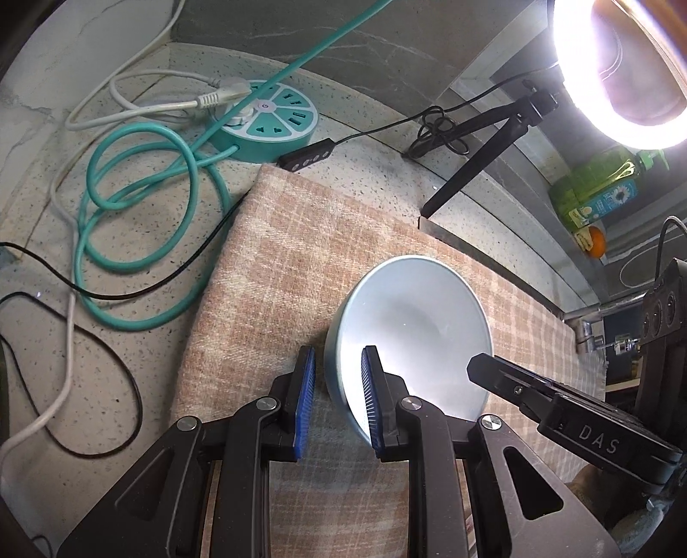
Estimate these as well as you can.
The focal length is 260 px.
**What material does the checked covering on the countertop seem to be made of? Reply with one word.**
Fabric

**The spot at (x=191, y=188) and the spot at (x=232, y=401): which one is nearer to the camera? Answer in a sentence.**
Measured from the camera, the closer of the spot at (x=191, y=188) and the spot at (x=232, y=401) is the spot at (x=232, y=401).

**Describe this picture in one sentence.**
A black gripper reaches toward a pale bowl on a beige checked cloth, with a coiled teal cord, a round teal power strip, a small black tripod and a bright ring light around it on a speckled countertop.

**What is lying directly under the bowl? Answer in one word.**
Cloth

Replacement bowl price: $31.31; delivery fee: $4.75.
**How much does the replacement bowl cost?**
The replacement bowl costs $31.31.

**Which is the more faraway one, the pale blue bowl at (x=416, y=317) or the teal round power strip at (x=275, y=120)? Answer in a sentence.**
Between the pale blue bowl at (x=416, y=317) and the teal round power strip at (x=275, y=120), the object deeper in the scene is the teal round power strip.

